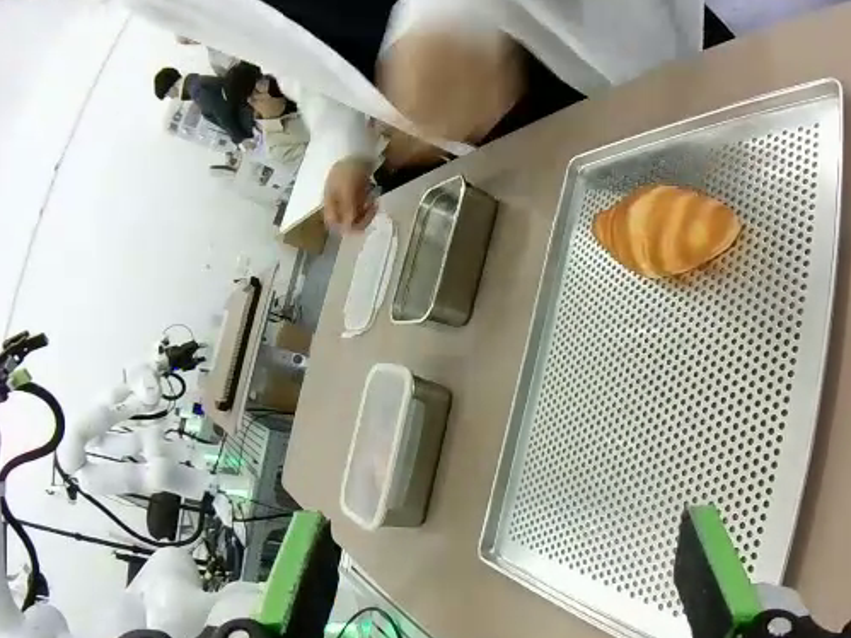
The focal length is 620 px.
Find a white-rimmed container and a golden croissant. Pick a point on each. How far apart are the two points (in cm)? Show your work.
White-rimmed container: at (396, 442), depth ≈ 65.8 cm
Golden croissant: at (669, 229), depth ≈ 42.5 cm
Offset in the image plane ≈ 30.0 cm
Depth offset = 65.8 - 42.5 = 23.3 cm
Straight-line distance = sqrt(offset in the image plane^2 + depth offset^2) = sqrt(30.0^2 + 23.3^2) = 38.0 cm
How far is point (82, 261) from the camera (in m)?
2.832
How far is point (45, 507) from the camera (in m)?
2.605
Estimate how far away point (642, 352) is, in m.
0.475
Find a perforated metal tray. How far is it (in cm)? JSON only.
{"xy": [669, 393], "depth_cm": 44.0}
